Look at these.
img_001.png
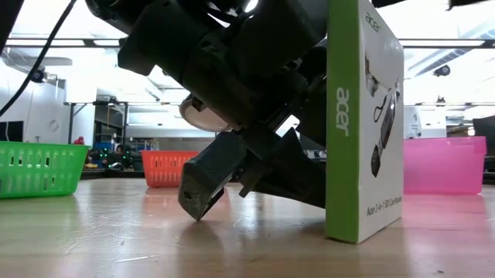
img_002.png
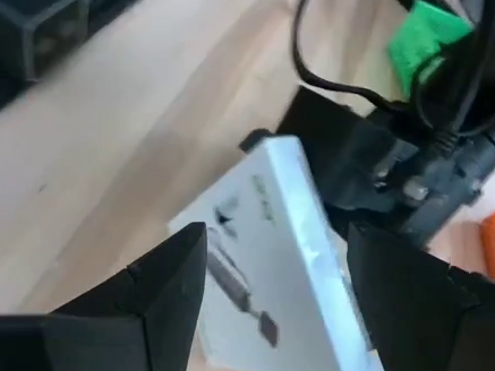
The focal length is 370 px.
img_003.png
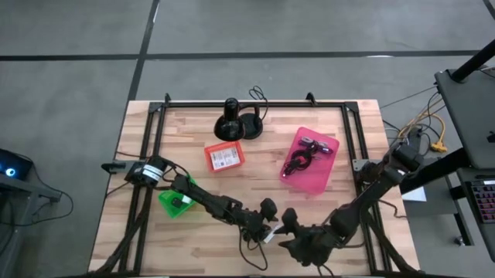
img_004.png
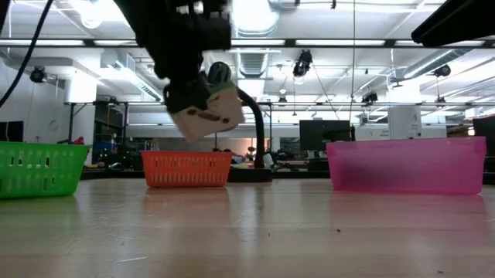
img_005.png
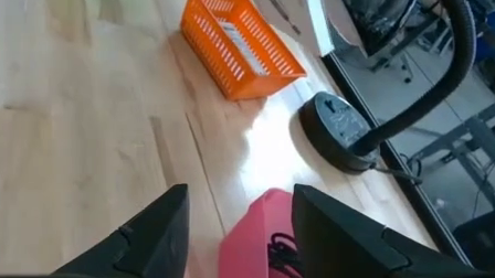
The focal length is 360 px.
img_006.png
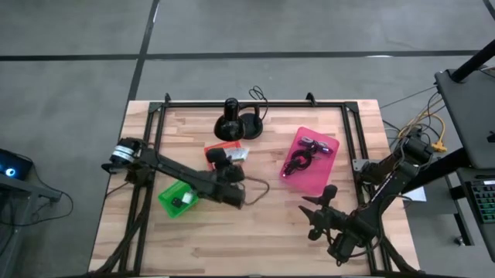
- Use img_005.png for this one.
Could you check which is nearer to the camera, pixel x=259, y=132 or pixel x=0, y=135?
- Going with pixel x=0, y=135.
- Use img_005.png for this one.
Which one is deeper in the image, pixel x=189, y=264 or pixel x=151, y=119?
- I'd go with pixel x=151, y=119.
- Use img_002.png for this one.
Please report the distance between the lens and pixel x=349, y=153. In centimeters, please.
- Estimated at 12.5 cm.
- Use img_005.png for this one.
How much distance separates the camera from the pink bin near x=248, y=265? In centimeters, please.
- Depth: 24.3 cm.
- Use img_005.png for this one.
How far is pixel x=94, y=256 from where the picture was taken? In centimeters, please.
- Close to 6.1 cm.
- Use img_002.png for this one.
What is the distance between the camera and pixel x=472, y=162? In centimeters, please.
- Pixel x=472, y=162 sits about 16.4 cm away.
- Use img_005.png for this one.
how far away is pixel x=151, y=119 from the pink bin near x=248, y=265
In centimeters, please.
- Approximately 16.4 cm.
